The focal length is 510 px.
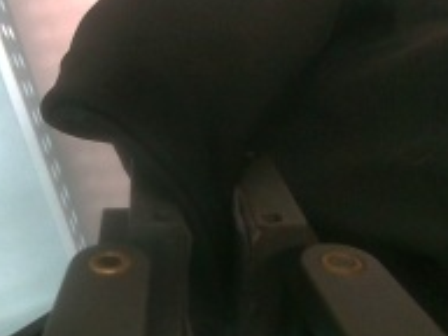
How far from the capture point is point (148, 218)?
0.269 ft

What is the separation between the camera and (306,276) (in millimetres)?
72

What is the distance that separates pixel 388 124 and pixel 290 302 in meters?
0.114

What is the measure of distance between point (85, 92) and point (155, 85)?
0.54 inches

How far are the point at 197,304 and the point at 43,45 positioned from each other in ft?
0.725

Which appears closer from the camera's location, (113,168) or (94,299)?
(94,299)

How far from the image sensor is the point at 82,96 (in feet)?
0.288

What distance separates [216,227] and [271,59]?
44 mm

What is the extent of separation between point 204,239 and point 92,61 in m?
0.038

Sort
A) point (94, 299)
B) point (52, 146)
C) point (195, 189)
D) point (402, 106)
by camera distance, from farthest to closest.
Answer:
point (52, 146) → point (402, 106) → point (195, 189) → point (94, 299)

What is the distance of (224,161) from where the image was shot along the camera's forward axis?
0.326 ft

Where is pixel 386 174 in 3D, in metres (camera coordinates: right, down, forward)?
(0.053, 0.002, 0.178)

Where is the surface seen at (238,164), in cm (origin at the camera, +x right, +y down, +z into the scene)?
(0.3, -0.1, 10.2)

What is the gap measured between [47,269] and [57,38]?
13.6 centimetres

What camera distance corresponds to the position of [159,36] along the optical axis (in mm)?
98

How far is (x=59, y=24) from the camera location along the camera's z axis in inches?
10.62

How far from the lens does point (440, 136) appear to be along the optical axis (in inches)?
7.24

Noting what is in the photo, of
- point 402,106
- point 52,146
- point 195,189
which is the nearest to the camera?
point 195,189

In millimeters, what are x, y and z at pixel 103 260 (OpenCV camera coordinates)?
(-18, 13, 72)

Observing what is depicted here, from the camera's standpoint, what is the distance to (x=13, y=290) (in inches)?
11.43

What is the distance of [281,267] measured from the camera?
0.080m

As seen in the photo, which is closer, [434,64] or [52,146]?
[434,64]
